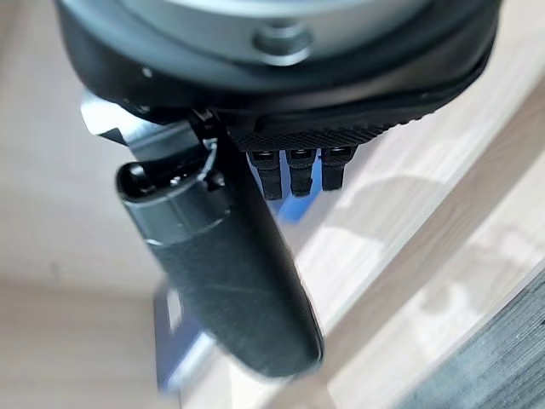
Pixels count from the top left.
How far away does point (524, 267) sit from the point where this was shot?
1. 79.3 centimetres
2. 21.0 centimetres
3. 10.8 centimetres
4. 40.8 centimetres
4. 40.8 centimetres

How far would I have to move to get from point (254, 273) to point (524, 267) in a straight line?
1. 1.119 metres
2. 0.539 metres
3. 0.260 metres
2. 0.539 metres

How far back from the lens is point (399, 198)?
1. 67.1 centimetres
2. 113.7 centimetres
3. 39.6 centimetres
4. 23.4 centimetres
4. 23.4 centimetres

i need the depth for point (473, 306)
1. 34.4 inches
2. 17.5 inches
2. 17.5 inches

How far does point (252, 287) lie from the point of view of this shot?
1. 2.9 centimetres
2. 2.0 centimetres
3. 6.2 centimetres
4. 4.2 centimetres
3. 6.2 centimetres

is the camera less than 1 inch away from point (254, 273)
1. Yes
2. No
2. No

